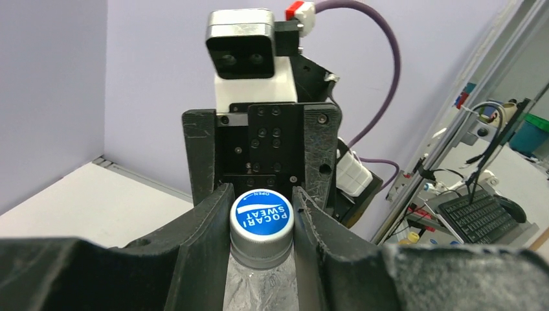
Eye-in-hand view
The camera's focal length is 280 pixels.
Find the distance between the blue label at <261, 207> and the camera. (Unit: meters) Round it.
0.13 m.
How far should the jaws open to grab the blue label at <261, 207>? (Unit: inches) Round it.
1 in.
